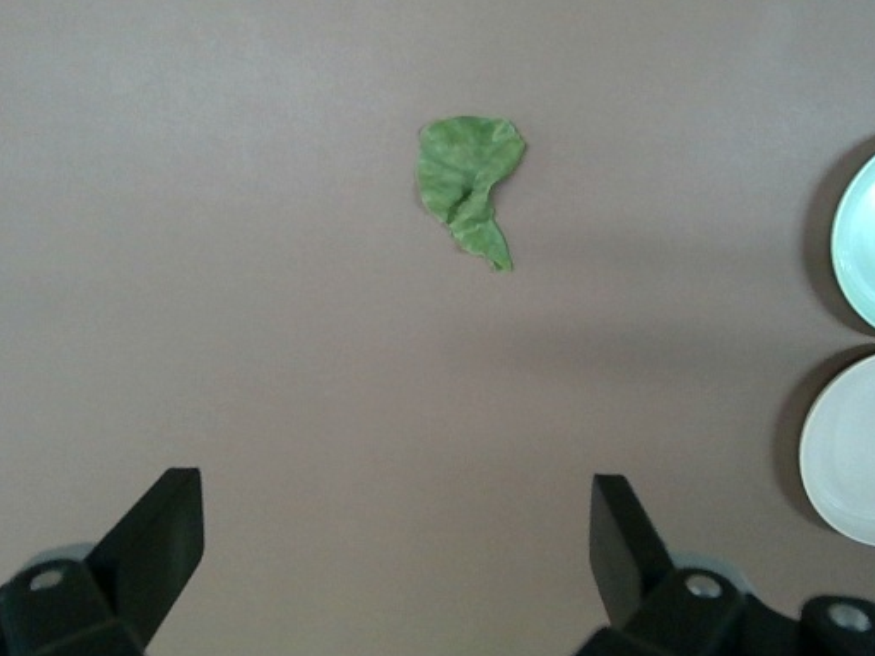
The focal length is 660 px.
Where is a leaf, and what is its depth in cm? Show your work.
Position in the image: (465, 151)
Opposite edges: (461, 248), (474, 117)
Size in the image = sqrt((474 - 461)**2 + (248 - 117)**2) = 132 px
Actual size ~ 11.8 cm
Distance from the camera = focal length * actual size / size in the image = 660 * 11.8 / 132 = 59.0 cm
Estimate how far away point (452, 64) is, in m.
0.59
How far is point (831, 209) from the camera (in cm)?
60.7
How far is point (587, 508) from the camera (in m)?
0.65
